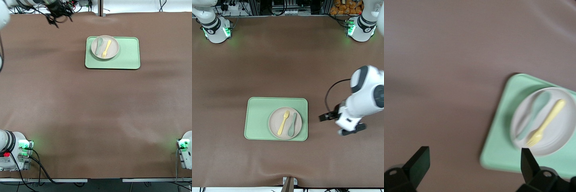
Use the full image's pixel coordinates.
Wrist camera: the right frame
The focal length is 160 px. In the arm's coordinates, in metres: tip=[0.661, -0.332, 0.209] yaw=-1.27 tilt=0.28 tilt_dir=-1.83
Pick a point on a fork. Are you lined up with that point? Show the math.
Fork: at (546, 122)
Spot straight below the gripper: (459, 104)
Offset right in the image ≈ 0.223 m
Offset up in the image ≈ -0.063 m
Image right, in the arm's axes = (cos(yaw), sin(yaw)) = (cos(-1.27), sin(-1.27)) = (0.296, -0.955)
Image up, in the arm's axes = (-sin(yaw), cos(yaw)) = (0.955, 0.296)
Move = offset right · image right + offset up · image up = 0.223 · (0.296, -0.955) + (-0.063) · (0.955, 0.296) = (0.006, -0.232) m
Goal = tip + move = (0.661, -0.332) + (0.006, -0.232) = (0.667, -0.564) m
Length of the move = √(0.006² + (-0.232)²) = 0.232 m
Lined up (within 0.02 m)? 0.232 ≥ 0.02, so no
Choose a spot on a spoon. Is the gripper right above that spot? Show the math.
Spoon: at (534, 114)
Spot straight below the gripper: (459, 104)
Offset right in the image ≈ 0.190 m
Offset up in the image ≈ -0.040 m
Image right, in the arm's axes = (cos(yaw), sin(yaw)) = (cos(-1.27), sin(-1.27)) = (0.296, -0.955)
Image up, in the arm's axes = (-sin(yaw), cos(yaw)) = (0.955, 0.296)
Move = offset right · image right + offset up · image up = 0.190 · (0.296, -0.955) + (-0.040) · (0.955, 0.296) = (0.018, -0.193) m
Goal = tip + move = (0.661, -0.332) + (0.018, -0.193) = (0.679, -0.525) m
Length of the move = √(0.018² + (-0.193)²) = 0.194 m
Lined up (within 0.02 m)? 0.194 ≥ 0.02, so no
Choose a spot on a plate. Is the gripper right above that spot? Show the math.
Plate: at (566, 120)
Spot straight below the gripper: (459, 104)
Offset right in the image ≈ 0.286 m
Offset up in the image ≈ -0.066 m
Image right, in the arm's axes = (cos(yaw), sin(yaw)) = (cos(-1.27), sin(-1.27)) = (0.296, -0.955)
Image up, in the arm's axes = (-sin(yaw), cos(yaw)) = (0.955, 0.296)
Move = offset right · image right + offset up · image up = 0.286 · (0.296, -0.955) + (-0.066) · (0.955, 0.296) = (0.022, -0.293) m
Goal = tip + move = (0.661, -0.332) + (0.022, -0.293) = (0.683, -0.625) m
Length of the move = √(0.022² + (-0.293)²) = 0.294 m
Lined up (within 0.02 m)? 0.294 ≥ 0.02, so no
